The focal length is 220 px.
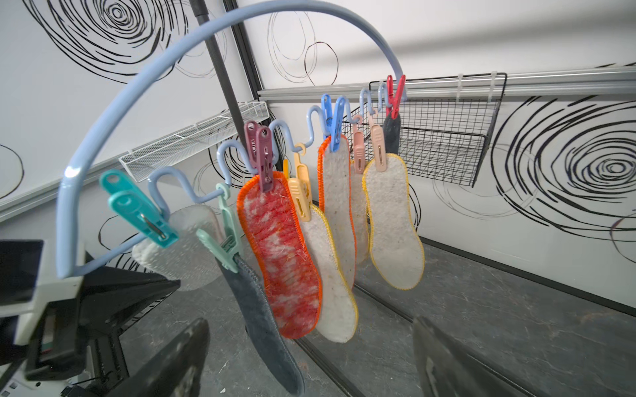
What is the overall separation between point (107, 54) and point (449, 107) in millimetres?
807

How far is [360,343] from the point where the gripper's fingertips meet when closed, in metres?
0.464

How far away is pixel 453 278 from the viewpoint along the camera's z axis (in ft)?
1.788

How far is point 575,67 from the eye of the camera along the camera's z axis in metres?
0.349

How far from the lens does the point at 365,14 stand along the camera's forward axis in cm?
49.5

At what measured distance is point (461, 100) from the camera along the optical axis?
446 millimetres

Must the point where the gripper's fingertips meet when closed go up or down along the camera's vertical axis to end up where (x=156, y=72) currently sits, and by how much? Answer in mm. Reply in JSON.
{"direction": "up", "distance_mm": 113}

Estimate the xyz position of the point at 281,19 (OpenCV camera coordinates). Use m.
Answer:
(-0.088, -0.481, 0.640)

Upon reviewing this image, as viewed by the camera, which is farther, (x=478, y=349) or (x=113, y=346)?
(x=113, y=346)

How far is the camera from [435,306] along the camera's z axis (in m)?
0.503

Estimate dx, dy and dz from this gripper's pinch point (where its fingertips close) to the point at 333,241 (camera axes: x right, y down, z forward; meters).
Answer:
(0.018, -0.014, 0.102)

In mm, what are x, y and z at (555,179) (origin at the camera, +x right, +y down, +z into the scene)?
(489, -34, 444)

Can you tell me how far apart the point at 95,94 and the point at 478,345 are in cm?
99.3

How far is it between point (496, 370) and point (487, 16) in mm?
576

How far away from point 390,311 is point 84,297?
0.526 m

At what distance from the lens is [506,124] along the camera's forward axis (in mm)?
448

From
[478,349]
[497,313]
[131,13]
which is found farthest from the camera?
[131,13]

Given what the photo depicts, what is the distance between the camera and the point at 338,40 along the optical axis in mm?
567

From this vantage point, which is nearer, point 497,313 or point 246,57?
point 497,313

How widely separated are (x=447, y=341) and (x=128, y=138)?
78.2 centimetres

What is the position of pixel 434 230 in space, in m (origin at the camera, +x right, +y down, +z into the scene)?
(0.367, 0.090, 0.663)

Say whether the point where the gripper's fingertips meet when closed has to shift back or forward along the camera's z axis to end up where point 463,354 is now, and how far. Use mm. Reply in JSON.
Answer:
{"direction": "back", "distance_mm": 25}

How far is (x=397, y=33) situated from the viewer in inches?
18.71

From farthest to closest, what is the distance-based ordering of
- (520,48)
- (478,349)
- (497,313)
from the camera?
(497,313)
(478,349)
(520,48)

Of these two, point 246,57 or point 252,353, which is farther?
point 246,57

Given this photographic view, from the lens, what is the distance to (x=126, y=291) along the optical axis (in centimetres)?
21.4

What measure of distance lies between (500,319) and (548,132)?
35.4cm
